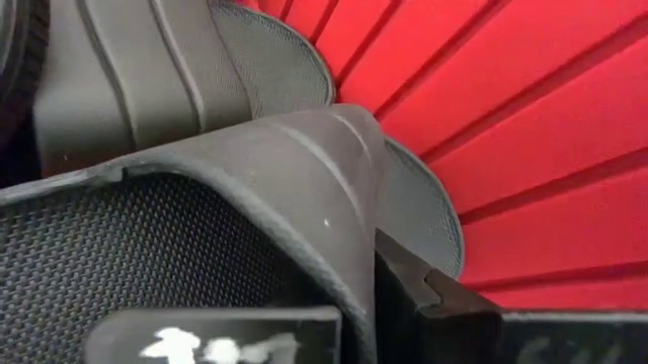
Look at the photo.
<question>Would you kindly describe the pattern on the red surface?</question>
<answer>Long straight grooves</answer>
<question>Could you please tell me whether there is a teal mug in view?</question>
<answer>No, there is no teal mug in view.</answer>
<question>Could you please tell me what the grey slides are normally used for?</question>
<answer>Wearing on the feet</answer>
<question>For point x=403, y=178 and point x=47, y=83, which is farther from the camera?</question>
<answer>point x=403, y=178</answer>
